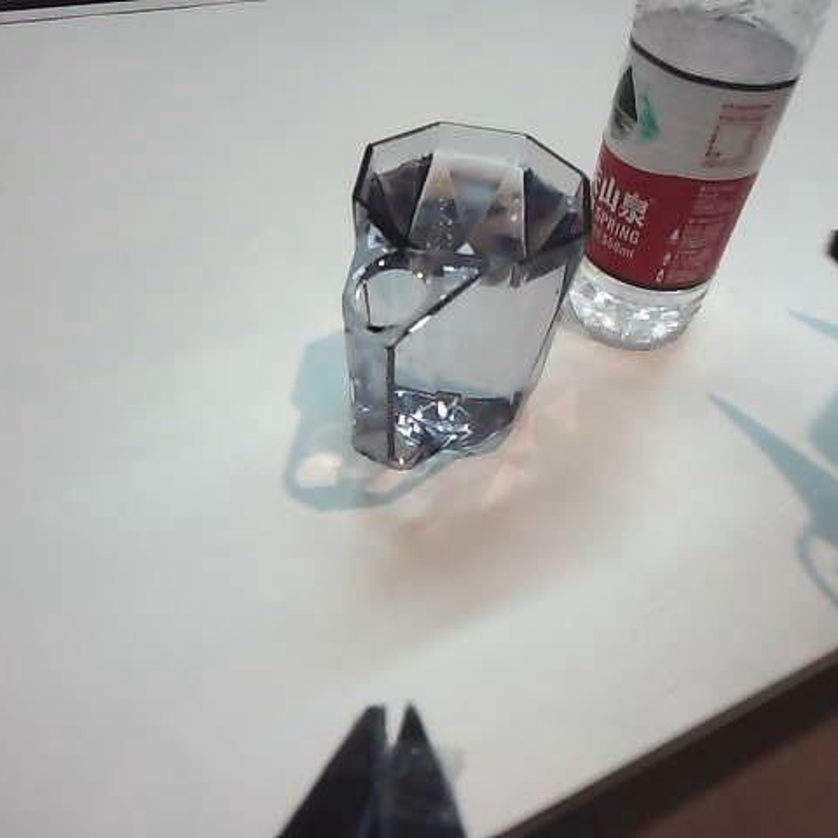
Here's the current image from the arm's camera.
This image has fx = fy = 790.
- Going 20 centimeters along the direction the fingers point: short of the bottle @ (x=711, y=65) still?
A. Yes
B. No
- A
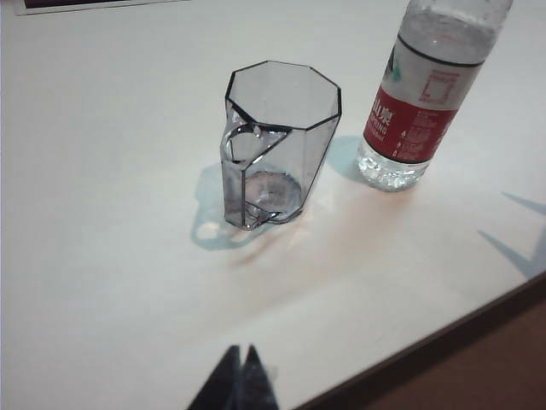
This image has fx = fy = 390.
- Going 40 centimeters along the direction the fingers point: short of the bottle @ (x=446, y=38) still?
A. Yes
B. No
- B
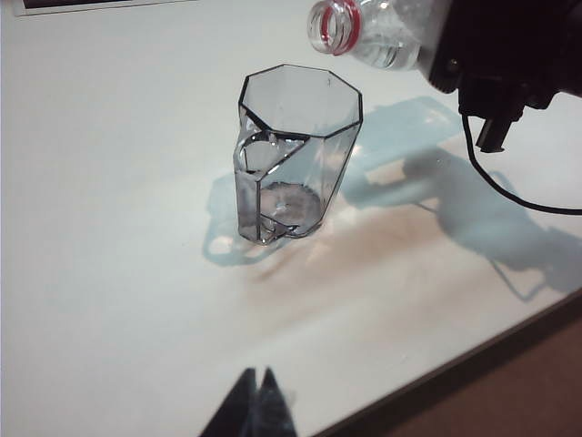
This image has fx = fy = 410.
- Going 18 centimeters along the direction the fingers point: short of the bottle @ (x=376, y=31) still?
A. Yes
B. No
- A
